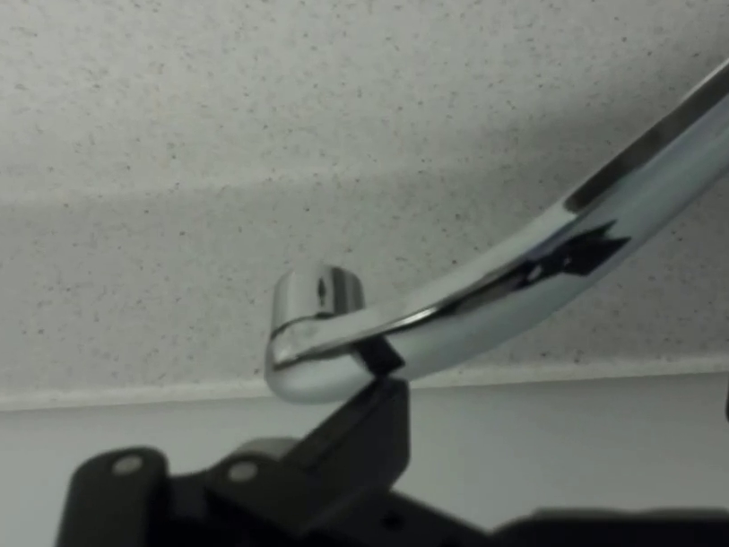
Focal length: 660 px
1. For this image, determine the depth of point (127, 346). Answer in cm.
26.8 cm
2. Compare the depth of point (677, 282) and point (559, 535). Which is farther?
Point (677, 282)
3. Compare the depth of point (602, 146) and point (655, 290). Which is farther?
Point (602, 146)
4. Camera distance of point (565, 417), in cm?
23.5 cm
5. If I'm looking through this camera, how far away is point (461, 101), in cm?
26.2 cm
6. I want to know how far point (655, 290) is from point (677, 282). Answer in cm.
0.9 cm
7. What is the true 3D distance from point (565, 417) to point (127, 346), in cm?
17.1 cm
